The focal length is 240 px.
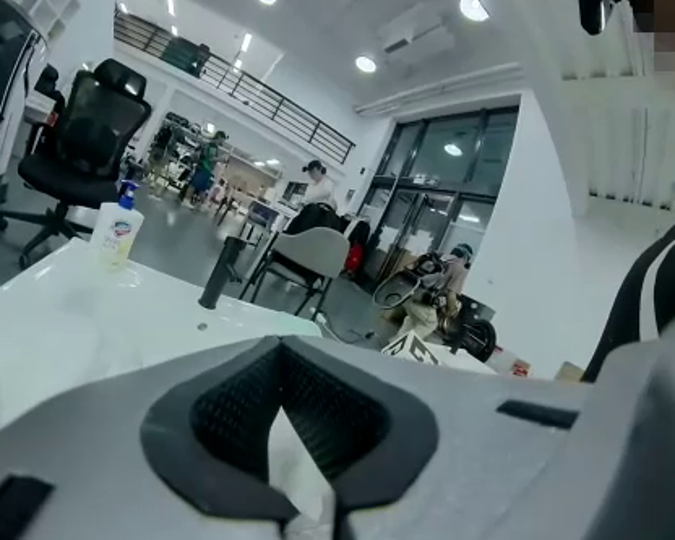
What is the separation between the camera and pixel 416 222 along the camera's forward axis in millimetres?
5055

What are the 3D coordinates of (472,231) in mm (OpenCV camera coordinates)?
(2369, -587, 4177)

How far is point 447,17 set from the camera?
3.040m

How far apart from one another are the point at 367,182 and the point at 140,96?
575.3 centimetres

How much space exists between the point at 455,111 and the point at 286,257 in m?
5.516

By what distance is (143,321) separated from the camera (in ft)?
1.195

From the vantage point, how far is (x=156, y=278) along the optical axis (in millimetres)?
480

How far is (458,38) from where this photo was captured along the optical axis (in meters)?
3.394

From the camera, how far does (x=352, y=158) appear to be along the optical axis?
21.633ft

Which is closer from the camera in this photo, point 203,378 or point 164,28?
point 203,378

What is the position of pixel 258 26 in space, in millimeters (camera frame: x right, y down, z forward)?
(-1570, -5775, 3855)

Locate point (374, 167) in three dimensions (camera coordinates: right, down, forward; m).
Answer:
(1.034, -2.608, 6.127)

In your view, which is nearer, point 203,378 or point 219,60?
point 203,378

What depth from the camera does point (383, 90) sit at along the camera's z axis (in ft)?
18.665

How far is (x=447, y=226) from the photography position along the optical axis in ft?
14.807

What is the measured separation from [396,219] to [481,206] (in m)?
1.791

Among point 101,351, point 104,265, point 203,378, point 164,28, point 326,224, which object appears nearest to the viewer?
point 203,378

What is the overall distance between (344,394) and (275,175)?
6431 mm

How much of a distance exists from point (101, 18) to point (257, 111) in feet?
13.011

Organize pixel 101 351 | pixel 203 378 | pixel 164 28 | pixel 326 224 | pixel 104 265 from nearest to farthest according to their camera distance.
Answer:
pixel 203 378, pixel 101 351, pixel 104 265, pixel 326 224, pixel 164 28

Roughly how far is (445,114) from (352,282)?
4.392 metres

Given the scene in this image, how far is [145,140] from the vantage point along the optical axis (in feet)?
12.751

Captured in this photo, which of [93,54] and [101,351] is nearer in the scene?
[101,351]
